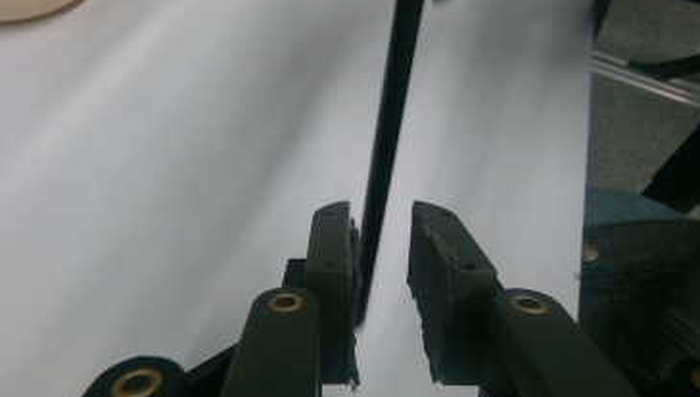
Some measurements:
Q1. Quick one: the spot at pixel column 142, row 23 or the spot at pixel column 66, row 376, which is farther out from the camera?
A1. spot at pixel column 142, row 23

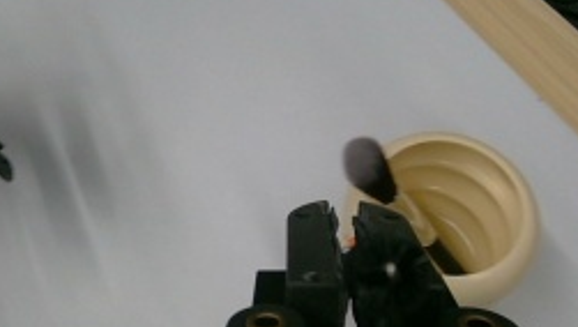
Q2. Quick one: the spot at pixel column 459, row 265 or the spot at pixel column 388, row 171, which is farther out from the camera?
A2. spot at pixel column 459, row 265

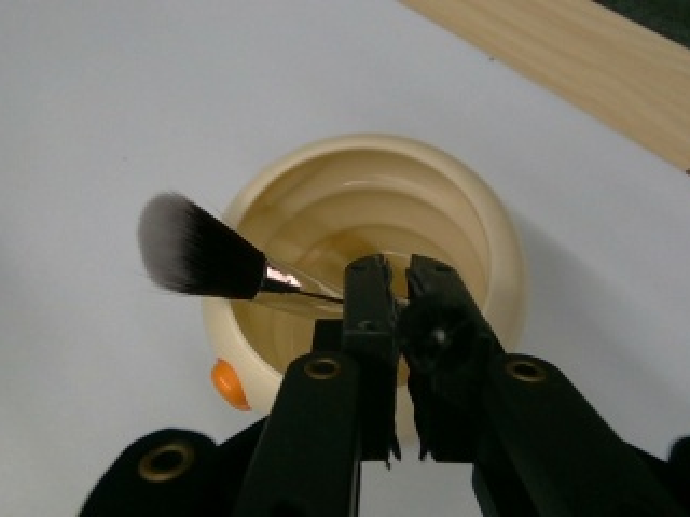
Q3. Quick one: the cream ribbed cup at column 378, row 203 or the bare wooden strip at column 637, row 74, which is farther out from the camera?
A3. bare wooden strip

